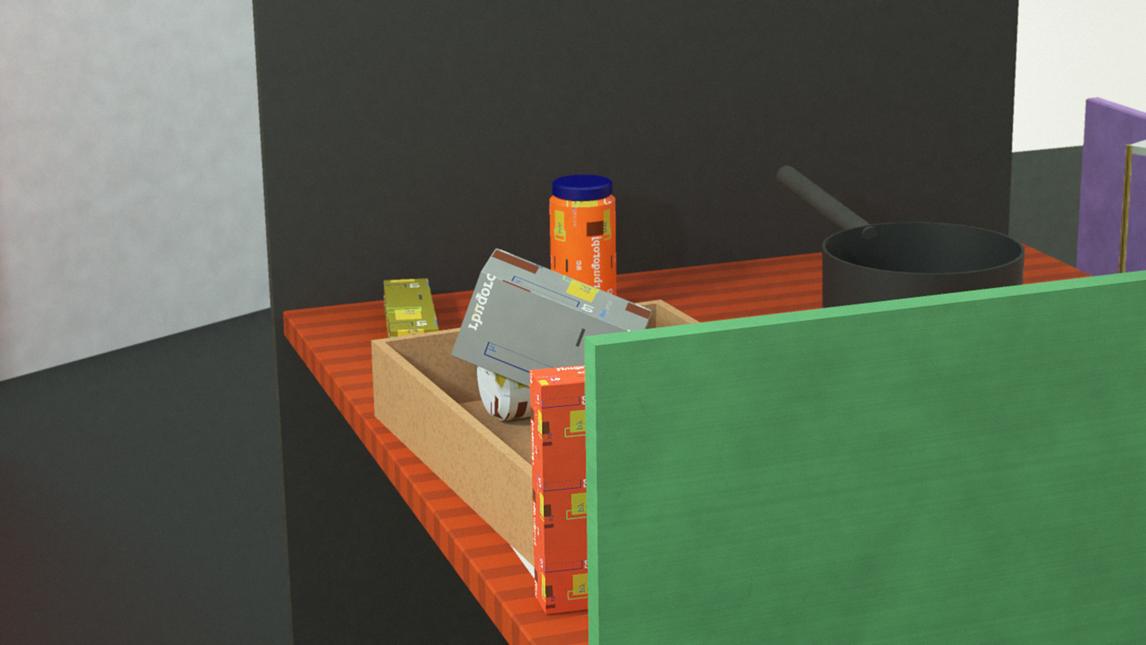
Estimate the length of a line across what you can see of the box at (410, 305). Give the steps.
Real span ~ 5.1 cm
Endpoints: (385, 309), (432, 303)
Span in pixels = sqrt((432 - 385)**2 + (309 - 303)**2) = 47 px
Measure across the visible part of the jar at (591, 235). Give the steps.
Real span ~ 6.9 cm
Endpoints: (550, 235), (615, 235)
Span in pixels = 615 - 550 = 65 px
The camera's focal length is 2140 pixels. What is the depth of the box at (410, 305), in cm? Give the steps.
Distance from the camera = focal length * real span / span in pixels = 2140 * 5.1 / 47 = 232.2 cm
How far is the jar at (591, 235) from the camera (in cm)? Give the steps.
Distance from the camera = focal length * real span / span in pixels = 2140 * 6.9 / 65 = 227.2 cm
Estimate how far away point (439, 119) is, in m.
2.36
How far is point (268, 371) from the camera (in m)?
5.08
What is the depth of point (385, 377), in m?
1.97
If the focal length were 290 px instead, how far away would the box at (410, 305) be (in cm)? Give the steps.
Distance from the camera = focal length * real span / span in pixels = 290 * 5.1 / 47 = 31.5 cm
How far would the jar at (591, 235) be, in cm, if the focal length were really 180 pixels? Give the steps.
Distance from the camera = focal length * real span / span in pixels = 180 * 6.9 / 65 = 19.1 cm
